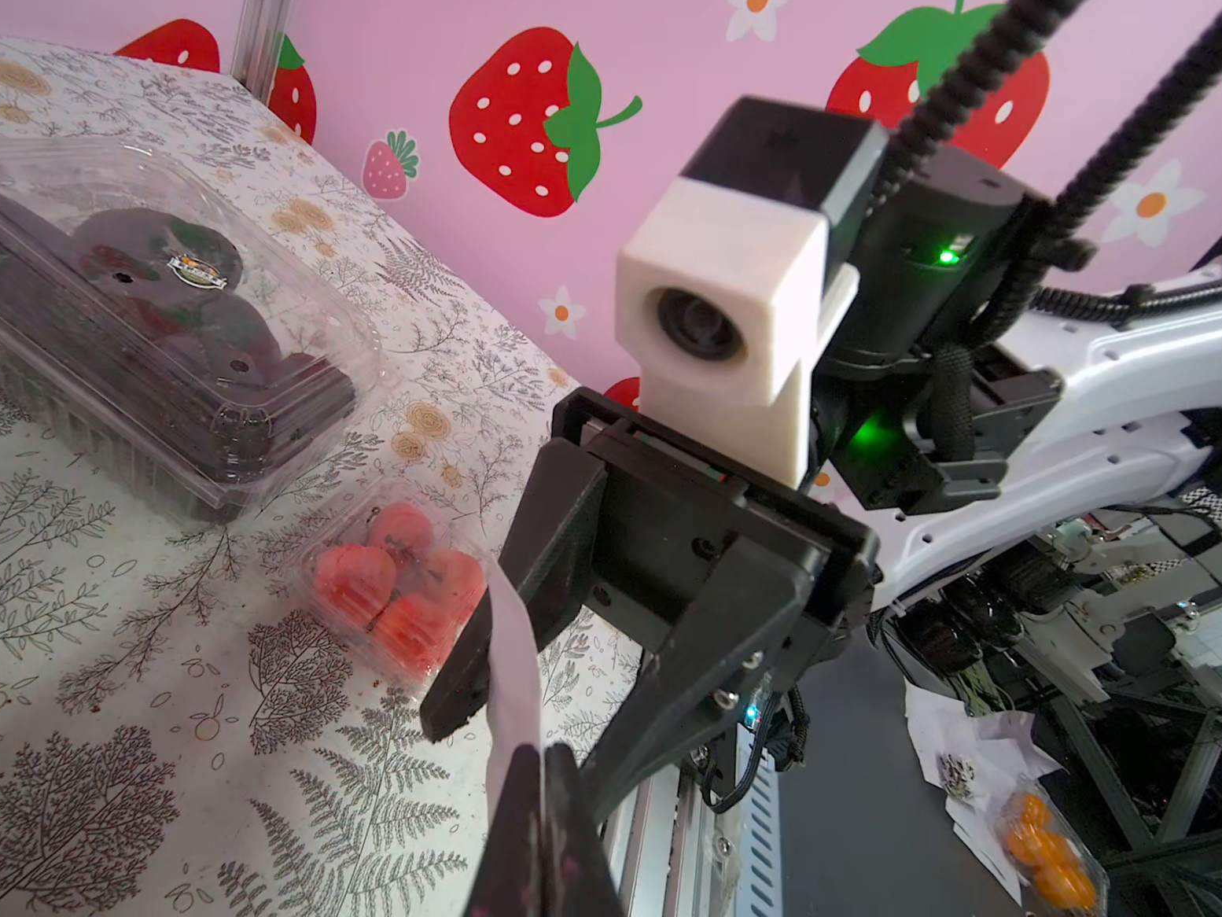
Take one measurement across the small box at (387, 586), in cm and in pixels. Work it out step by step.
Actual size ≈ 8.2 cm
Edge pixels: (345, 639), (444, 517)
Size in pixels = √((444 - 345)² + (639 - 517)²) = 157 px
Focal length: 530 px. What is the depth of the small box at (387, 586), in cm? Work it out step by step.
Depth = focal length · actual size / size in pixels = 530 · 8.2 / 157 = 27.7 cm
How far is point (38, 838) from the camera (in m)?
0.179
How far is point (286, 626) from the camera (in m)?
0.267
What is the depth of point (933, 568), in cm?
30.2
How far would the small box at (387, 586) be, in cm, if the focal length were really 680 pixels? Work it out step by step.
Depth = focal length · actual size / size in pixels = 680 · 8.2 / 157 = 35.5 cm
